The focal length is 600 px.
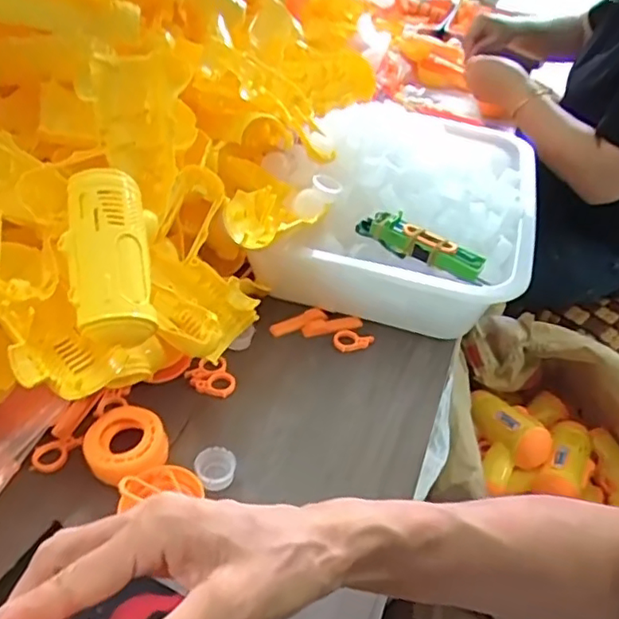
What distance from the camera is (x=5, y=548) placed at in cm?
39.9

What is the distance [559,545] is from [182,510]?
199 mm

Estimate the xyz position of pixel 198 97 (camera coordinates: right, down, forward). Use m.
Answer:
(-0.111, -0.213, 0.598)

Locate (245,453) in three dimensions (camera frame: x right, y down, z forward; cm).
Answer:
(-5.1, 11.4, 47.2)

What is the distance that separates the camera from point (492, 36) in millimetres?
970

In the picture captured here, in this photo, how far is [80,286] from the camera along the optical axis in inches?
16.03

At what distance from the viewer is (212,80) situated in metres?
0.581

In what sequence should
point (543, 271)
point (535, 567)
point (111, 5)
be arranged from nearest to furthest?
point (535, 567), point (111, 5), point (543, 271)

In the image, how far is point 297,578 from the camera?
241 millimetres

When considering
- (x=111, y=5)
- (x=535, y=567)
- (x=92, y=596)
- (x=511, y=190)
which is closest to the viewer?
(x=92, y=596)

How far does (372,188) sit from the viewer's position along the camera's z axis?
0.600 metres

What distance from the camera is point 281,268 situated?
57.9 cm

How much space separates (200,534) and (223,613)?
3.1cm

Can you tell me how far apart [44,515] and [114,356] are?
123mm

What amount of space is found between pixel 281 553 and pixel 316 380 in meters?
0.308

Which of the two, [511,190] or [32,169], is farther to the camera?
[511,190]

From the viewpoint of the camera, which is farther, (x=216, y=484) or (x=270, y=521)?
(x=216, y=484)

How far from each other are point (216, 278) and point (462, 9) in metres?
1.232

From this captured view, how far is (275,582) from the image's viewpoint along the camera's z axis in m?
0.235

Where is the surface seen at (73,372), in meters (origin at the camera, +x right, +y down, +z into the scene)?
(-0.169, 0.045, 0.427)

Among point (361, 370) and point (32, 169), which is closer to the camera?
point (32, 169)

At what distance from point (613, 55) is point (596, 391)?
47.8cm

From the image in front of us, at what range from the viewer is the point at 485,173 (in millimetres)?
693
